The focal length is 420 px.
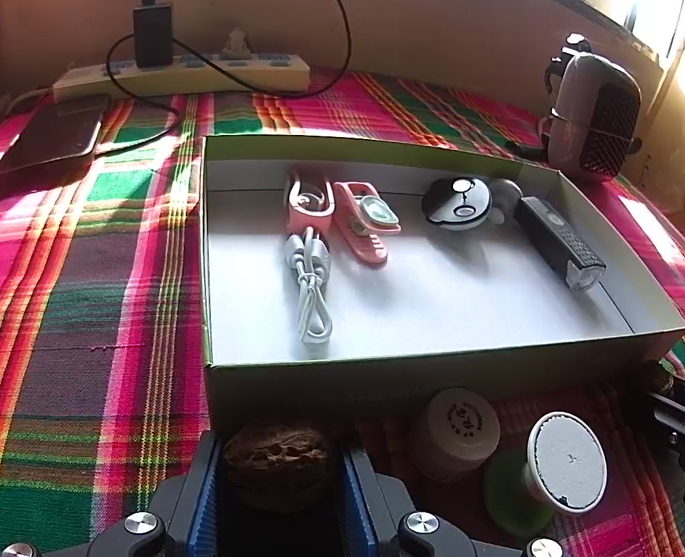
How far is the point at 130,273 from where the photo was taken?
0.170 metres

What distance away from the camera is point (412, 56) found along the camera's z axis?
50.5 centimetres

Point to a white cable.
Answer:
(311,290)

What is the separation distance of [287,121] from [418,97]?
0.722ft

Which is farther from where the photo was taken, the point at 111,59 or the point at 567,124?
the point at 111,59

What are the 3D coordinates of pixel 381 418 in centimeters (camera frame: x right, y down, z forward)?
(1.4, 4.6, 13.5)

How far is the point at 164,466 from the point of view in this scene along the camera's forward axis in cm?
11.0

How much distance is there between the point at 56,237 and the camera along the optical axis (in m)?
0.177

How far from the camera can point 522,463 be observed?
0.417 feet

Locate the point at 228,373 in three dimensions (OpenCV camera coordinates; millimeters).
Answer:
(-29, 24, 101)

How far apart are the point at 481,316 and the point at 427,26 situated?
1.508 feet

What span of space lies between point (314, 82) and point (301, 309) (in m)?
0.357

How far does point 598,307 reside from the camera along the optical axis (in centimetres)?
21.7

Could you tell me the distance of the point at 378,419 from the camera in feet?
0.445

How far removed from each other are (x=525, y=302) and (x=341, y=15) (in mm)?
430

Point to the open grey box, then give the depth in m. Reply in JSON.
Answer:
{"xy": [414, 378], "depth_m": 0.122}

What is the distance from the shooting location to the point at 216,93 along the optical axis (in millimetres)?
358

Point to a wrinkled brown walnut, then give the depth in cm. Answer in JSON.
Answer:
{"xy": [279, 465], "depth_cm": 9.5}

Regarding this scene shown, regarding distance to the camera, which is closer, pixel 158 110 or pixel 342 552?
pixel 342 552
